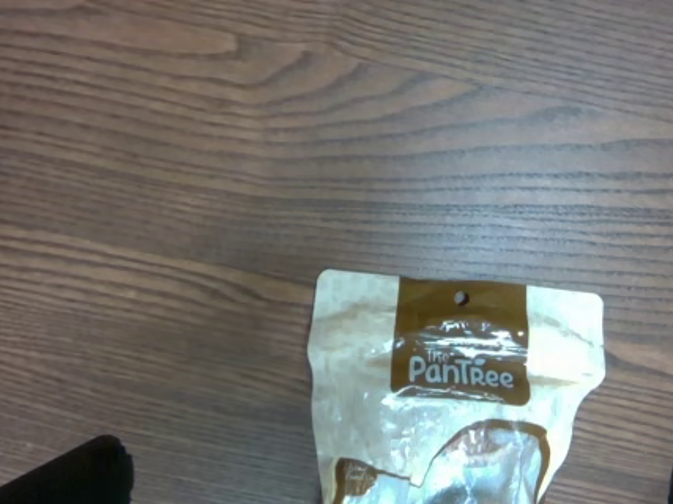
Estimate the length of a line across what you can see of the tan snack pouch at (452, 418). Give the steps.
True size ≈ 13.9 cm
Opposite edges: (314, 418), (572, 418)
Size in the image = 572 − 314 = 258 px
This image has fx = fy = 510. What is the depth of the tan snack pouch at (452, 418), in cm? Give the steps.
Depth = focal length × true size ÷ size in the image = 510 × 13.9 ÷ 258 = 27.5 cm
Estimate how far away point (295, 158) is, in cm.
27.2
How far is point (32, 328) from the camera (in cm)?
27.5
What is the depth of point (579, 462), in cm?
28.6
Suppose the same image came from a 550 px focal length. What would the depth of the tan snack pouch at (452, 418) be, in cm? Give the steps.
Depth = focal length × true size ÷ size in the image = 550 × 13.9 ÷ 258 = 29.6 cm
